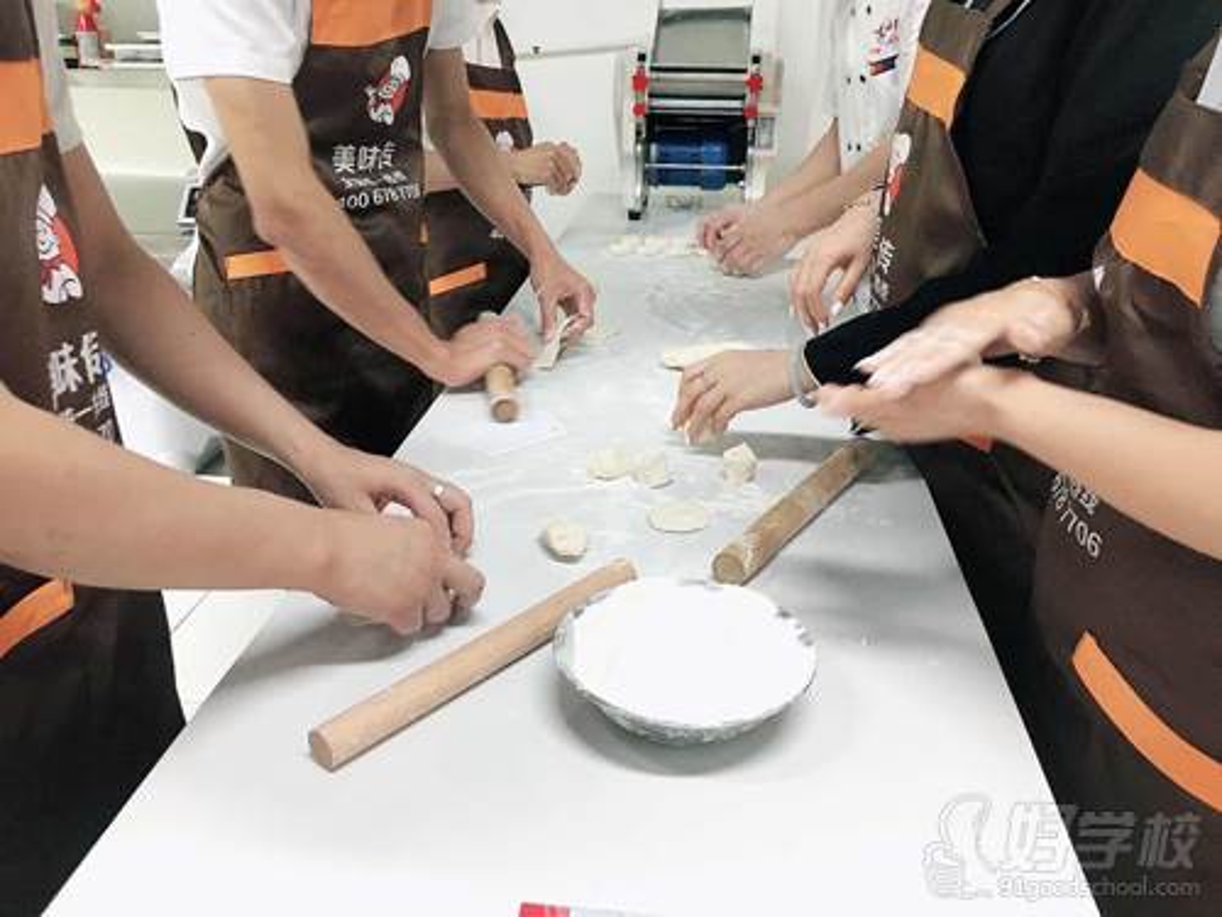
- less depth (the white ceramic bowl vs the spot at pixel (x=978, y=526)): The white ceramic bowl.
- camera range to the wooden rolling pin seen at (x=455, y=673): 112.4 cm.
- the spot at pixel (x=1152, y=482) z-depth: 101.6 cm.
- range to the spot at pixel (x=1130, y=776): 114.1 cm.
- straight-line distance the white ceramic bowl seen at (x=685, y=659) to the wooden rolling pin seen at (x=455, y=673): 16.1 cm.
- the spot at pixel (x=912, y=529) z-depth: 137.4 cm.
